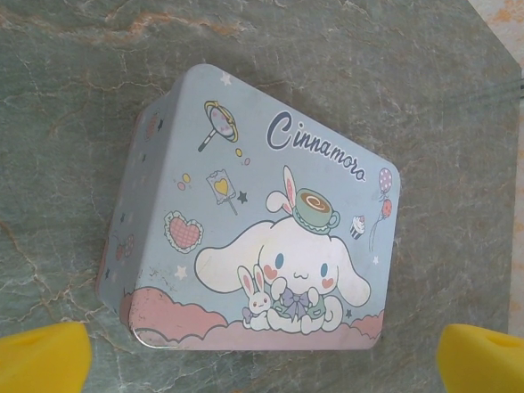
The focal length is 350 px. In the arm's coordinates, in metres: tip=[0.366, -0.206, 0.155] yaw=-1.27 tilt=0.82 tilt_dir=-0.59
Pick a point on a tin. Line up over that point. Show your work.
Tin: at (254, 227)
Where the gripper would land: (161, 298)
Offset right in the picture: about 0.047 m
Offset up in the picture: about 0.028 m
Picture right, in the arm's axes = (cos(yaw), sin(yaw)) = (cos(-1.27), sin(-1.27)) = (0.296, -0.955)
Picture up, in the arm's axes = (-sin(yaw), cos(yaw)) = (0.955, 0.296)
Move = offset right * picture right + offset up * picture up = 0.047 * (0.296, -0.955) + 0.028 * (0.955, 0.296) = (0.041, -0.037) m
Goal = tip + move = (0.366, -0.206) + (0.041, -0.037) = (0.407, -0.243) m
Distance to move = sqrt(0.041^2 + (-0.037)^2) = 0.055 m
Lined up already (within 0.02 m)? 0.055 >= 0.02, so no
